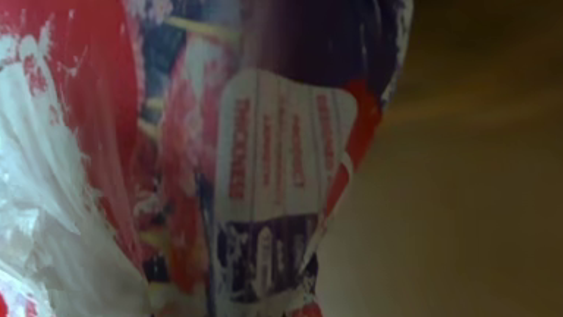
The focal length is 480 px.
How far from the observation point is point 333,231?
217mm

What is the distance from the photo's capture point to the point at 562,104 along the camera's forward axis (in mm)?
221

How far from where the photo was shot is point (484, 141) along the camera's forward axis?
8.64 inches

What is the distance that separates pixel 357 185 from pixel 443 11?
83mm

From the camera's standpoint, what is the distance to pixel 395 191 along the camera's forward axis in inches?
8.59

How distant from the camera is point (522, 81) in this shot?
21.9 cm

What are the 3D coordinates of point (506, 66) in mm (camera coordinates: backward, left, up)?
(-218, -94, 39)

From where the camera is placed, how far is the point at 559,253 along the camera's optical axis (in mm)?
225

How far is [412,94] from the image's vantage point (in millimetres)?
216

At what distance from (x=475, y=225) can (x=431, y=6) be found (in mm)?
96

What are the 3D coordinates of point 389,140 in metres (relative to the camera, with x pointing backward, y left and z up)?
(-0.216, -0.046, 0.008)

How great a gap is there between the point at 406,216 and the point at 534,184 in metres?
0.06

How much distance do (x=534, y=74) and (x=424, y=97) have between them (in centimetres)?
4.6

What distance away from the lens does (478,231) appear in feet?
0.73

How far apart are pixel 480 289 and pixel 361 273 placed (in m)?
0.05

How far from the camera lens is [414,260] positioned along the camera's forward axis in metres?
0.22

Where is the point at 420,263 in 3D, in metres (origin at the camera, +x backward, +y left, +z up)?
(-0.221, -0.059, -0.046)
